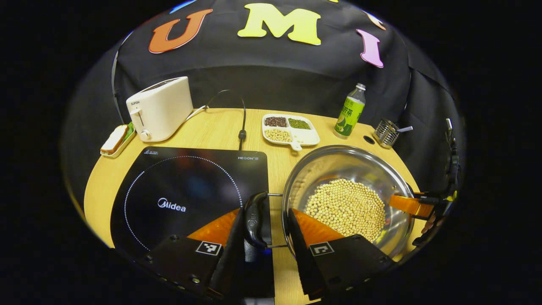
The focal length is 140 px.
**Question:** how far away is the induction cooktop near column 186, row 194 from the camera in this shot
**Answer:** The induction cooktop near column 186, row 194 sits about 152 mm away.

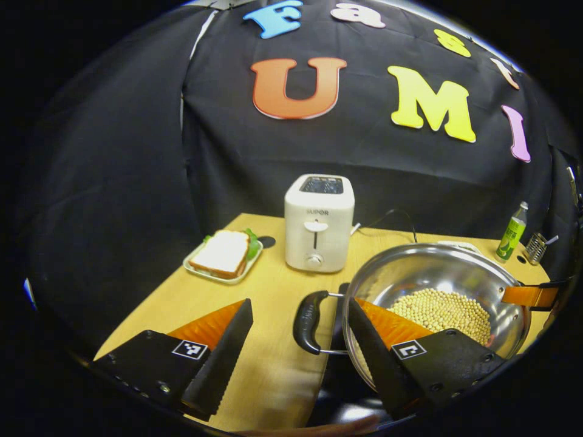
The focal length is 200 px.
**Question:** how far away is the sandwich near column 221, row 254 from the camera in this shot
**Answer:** The sandwich near column 221, row 254 sits about 303 mm away.

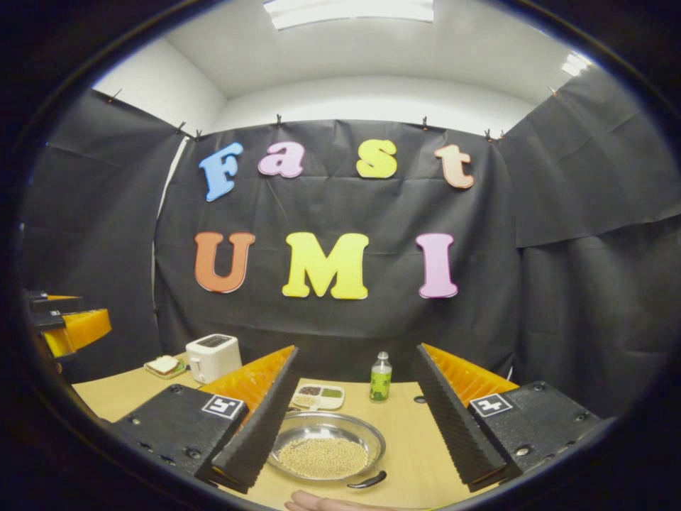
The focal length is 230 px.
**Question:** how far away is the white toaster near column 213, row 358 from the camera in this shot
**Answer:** The white toaster near column 213, row 358 sits about 576 mm away.

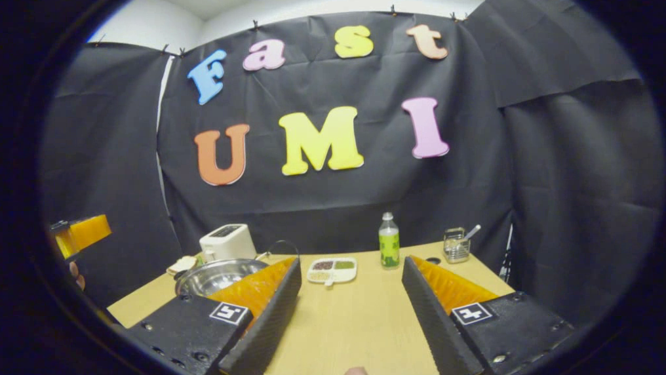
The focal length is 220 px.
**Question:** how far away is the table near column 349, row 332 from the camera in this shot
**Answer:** The table near column 349, row 332 sits about 362 mm away.

